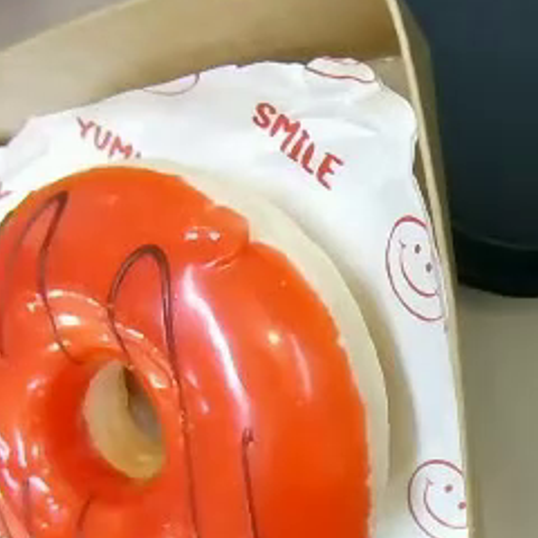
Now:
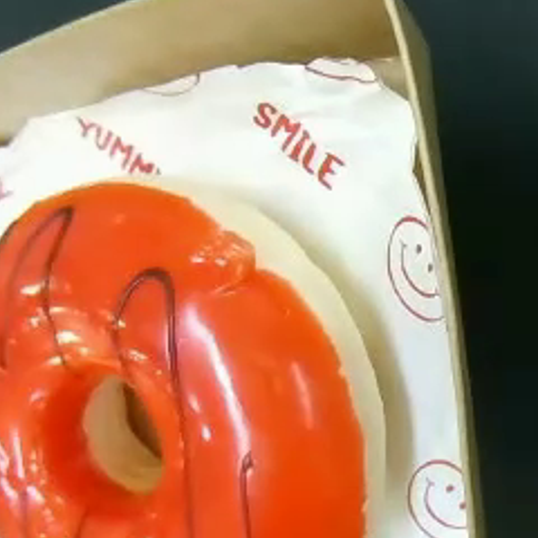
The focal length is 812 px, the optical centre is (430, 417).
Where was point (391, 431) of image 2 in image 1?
moved
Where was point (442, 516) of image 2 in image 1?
moved
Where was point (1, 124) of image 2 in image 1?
moved
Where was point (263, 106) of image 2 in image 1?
moved
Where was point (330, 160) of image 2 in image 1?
moved
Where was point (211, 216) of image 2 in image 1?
moved
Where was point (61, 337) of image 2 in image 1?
moved
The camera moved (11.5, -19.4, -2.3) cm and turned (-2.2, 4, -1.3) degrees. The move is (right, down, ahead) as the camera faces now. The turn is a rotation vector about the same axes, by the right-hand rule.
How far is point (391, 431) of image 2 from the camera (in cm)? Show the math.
Match in image 1: it moved, so can't triangulate
Depth ≈ 13.6 cm
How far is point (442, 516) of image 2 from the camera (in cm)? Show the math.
Match in image 1: it moved, so can't triangulate
Depth ≈ 13.9 cm
